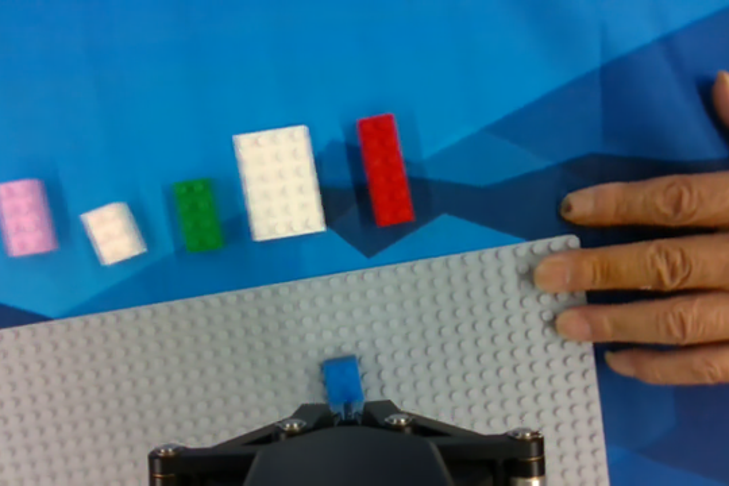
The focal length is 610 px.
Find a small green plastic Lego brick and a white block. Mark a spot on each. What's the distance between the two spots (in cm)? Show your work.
Small green plastic Lego brick: pixel (195, 197), depth ≈ 27.2 cm
White block: pixel (273, 150), depth ≈ 27.7 cm
Difference in the image plane ≈ 4.1 cm
Depth difference = 27.7 − 27.2 = 0.5 cm
Straight-line distance = √(difference in the image plane² + depth difference²) = √(4.1² + 0.5²) = 4.1 cm
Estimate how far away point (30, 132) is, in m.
0.277
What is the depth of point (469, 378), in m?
0.290
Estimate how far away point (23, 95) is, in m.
0.276
